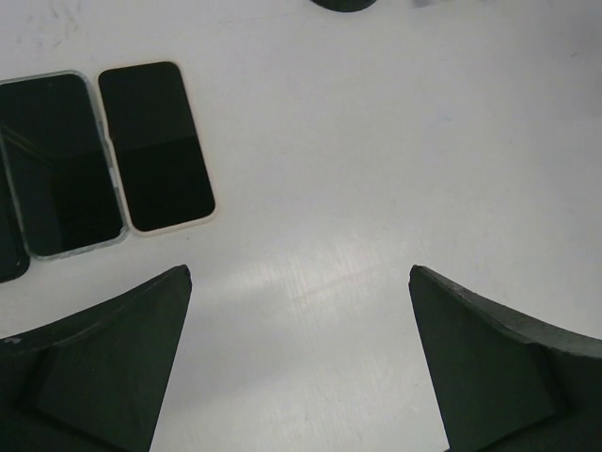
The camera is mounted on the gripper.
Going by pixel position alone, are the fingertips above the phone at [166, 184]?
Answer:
no
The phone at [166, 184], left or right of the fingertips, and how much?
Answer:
left by 11.4 cm
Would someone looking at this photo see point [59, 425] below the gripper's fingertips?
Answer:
yes
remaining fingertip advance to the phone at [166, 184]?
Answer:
14.5 cm
